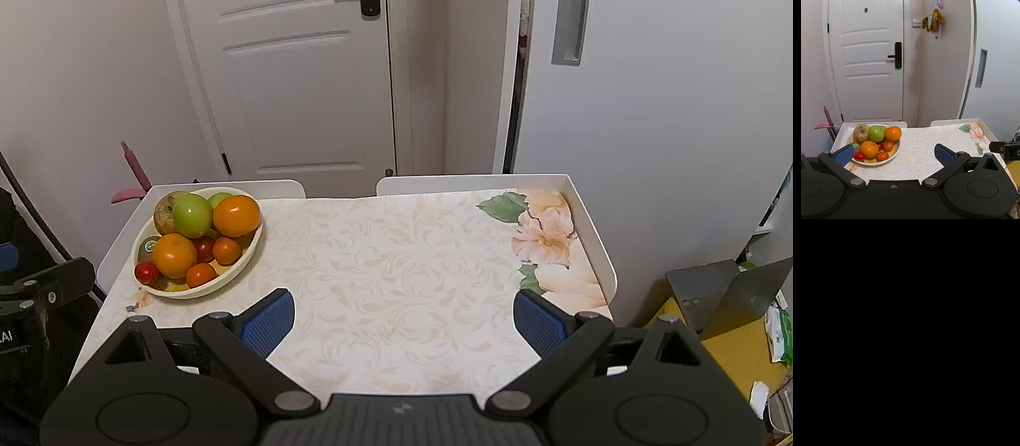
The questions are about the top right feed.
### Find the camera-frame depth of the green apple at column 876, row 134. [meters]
0.389m

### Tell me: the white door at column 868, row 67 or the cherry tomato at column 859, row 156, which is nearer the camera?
The cherry tomato

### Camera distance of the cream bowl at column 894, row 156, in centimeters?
36.8cm

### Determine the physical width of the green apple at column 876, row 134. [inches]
2.1in

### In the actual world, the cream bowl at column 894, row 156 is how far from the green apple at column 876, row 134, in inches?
3.4in

